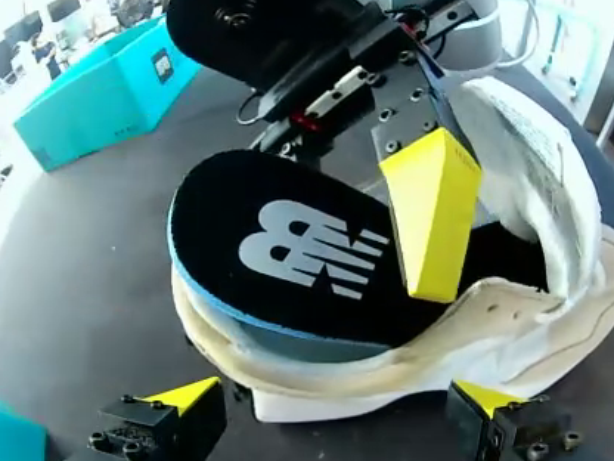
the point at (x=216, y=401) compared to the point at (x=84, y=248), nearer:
point at (x=216, y=401)
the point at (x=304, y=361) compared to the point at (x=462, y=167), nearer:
point at (x=462, y=167)
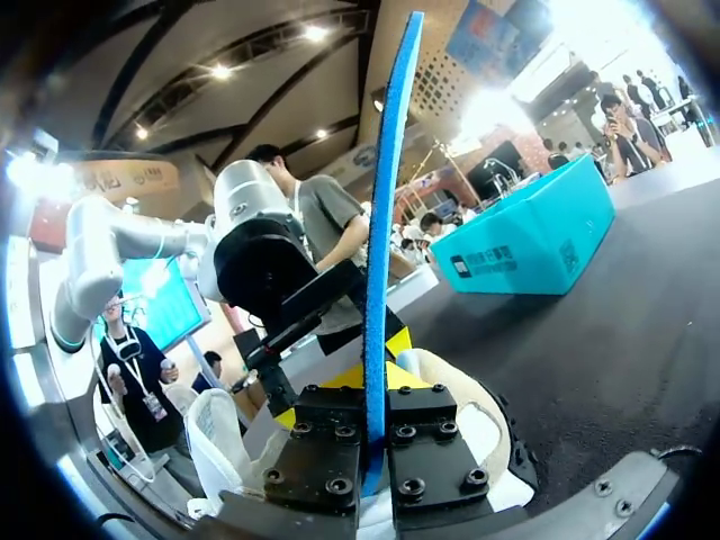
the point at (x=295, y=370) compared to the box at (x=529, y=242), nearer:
box at (x=529, y=242)
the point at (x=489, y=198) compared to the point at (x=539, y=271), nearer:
point at (x=539, y=271)
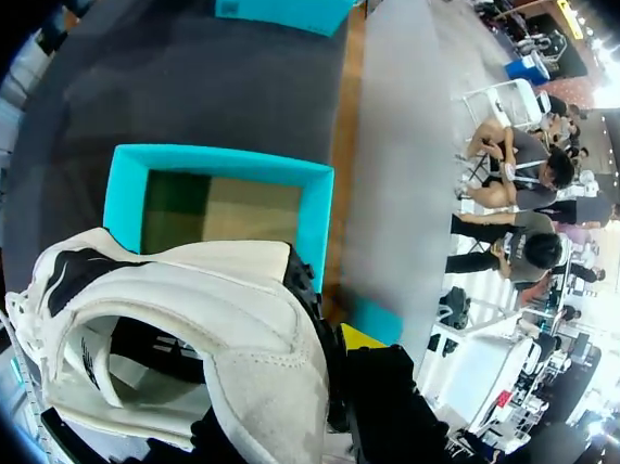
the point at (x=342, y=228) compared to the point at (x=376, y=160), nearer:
point at (x=376, y=160)
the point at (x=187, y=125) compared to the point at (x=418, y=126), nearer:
point at (x=187, y=125)
